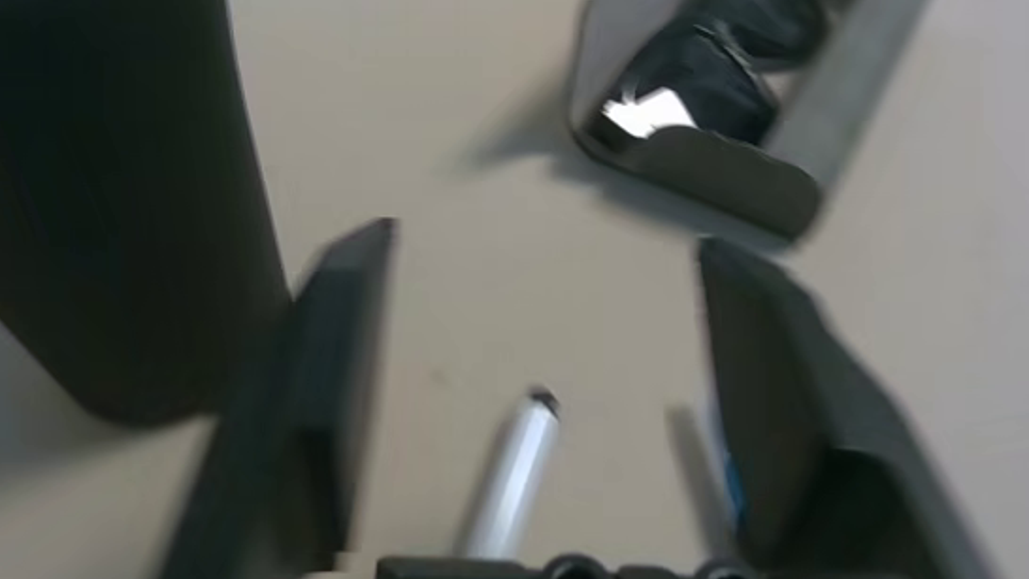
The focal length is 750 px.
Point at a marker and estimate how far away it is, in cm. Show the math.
Position in the image: (509, 489)
Edge pixels: (494, 469), (537, 483)
Apparent size = sqrt((537 - 494)^2 + (483 - 469)^2) = 45 px
Physical size ≈ 1.1 cm
Depth = focal length * physical size / apparent size = 750 * 1.1 / 45 = 18.3 cm
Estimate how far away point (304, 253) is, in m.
0.24
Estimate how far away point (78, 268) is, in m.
0.15
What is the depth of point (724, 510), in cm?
17.5
